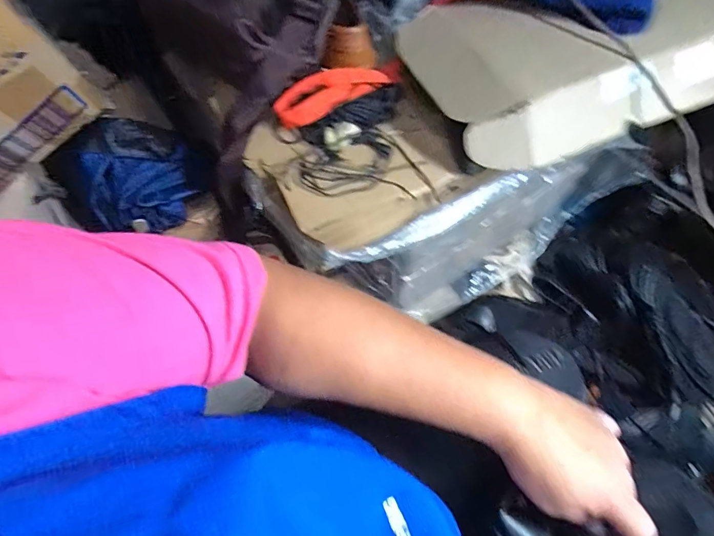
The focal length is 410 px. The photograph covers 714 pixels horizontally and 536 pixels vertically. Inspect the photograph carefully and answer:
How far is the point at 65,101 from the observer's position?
0.395 metres

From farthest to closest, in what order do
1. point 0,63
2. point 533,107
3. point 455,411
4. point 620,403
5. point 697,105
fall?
point 620,403 > point 697,105 > point 533,107 > point 0,63 > point 455,411

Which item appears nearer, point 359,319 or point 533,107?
point 359,319

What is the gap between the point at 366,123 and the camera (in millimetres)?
478

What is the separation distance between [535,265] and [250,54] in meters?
0.613

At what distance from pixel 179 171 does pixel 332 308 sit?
364 mm

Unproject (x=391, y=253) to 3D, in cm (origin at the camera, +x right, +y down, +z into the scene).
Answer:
(3.9, -1.7, 46.5)

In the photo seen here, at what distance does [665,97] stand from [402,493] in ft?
1.652

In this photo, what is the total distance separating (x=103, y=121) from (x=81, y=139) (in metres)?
0.031

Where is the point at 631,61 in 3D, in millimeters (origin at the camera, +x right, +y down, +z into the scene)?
(292, -220, 434)

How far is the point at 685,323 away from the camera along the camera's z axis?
26.66 inches

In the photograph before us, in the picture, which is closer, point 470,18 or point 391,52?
point 470,18

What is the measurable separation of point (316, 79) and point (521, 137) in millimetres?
245

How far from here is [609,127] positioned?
0.449m

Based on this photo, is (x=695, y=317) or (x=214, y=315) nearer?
(x=214, y=315)

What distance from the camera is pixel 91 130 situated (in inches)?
17.56

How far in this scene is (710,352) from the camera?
67.7 cm

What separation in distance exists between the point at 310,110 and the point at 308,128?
0.021m

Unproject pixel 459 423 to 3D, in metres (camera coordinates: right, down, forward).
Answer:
(0.069, 0.104, 0.275)

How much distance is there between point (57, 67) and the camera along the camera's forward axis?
1.203 feet

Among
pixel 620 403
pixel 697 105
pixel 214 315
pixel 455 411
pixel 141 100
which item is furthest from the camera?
pixel 620 403

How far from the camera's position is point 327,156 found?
0.471 metres

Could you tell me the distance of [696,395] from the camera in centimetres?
71.8
